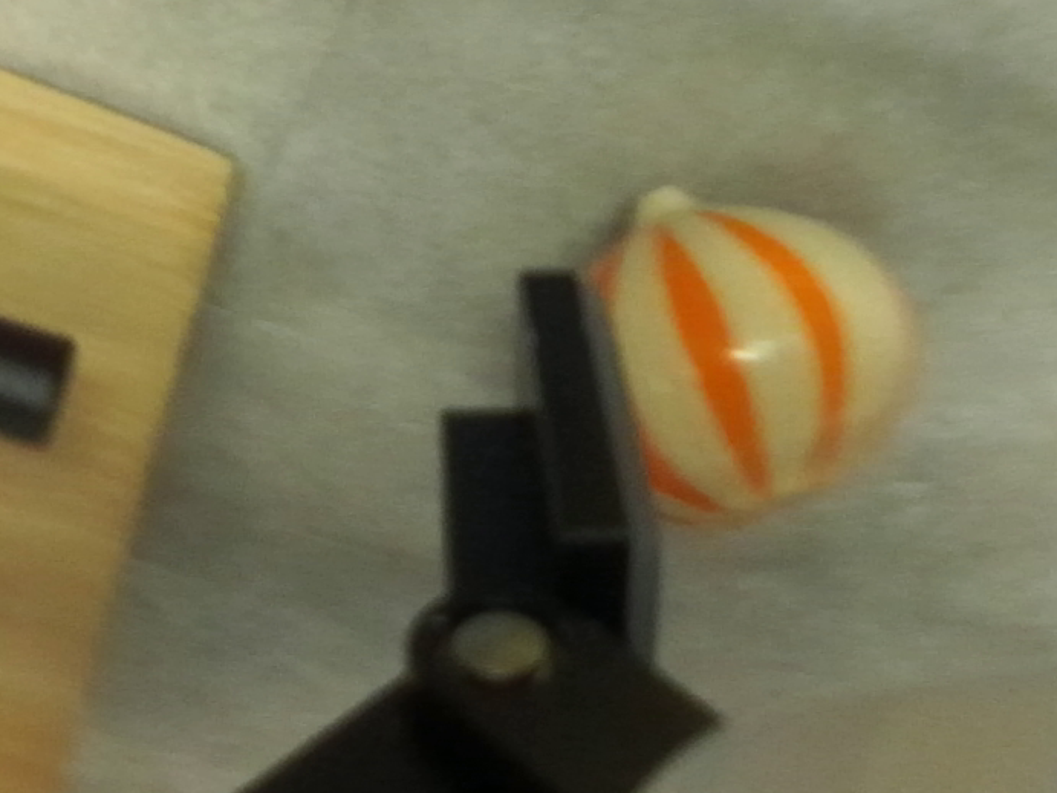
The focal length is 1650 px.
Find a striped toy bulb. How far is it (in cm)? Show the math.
Position in the image: (757, 310)
Endpoints: (725, 207), (809, 492)
Apparent size = √((809 − 725)² + (492 − 207)²) = 297 px
Actual size ≈ 4.1 cm
Distance = focal length × actual size ÷ apparent size = 1650 × 4.1 ÷ 297 = 22.8 cm
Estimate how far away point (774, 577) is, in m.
0.323
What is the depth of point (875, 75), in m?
0.229
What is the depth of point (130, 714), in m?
0.392
